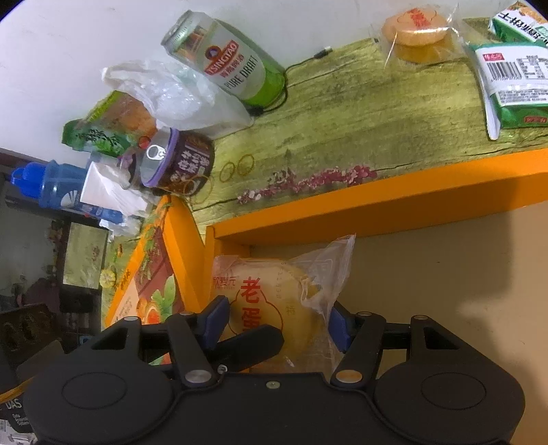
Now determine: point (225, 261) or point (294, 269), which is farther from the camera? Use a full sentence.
Ranking point (225, 261) and point (294, 269) by depth, the farther comes out as point (225, 261).
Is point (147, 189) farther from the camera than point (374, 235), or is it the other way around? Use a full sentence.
Of point (147, 189) and point (374, 235), the one with the larger depth is point (147, 189).
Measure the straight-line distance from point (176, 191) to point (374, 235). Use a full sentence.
Measured in 3D, the distance from point (176, 191) to point (374, 235) is 29.9 cm.
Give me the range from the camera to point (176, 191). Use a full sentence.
From where the picture was taken, point (176, 191) is about 37.6 cm away.
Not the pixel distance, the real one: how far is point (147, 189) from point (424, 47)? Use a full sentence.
Point (147, 189) and point (424, 47) are 46.8 cm apart.
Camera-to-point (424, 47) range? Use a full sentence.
The distance between the camera and point (424, 47) comes out to 15.4 cm.
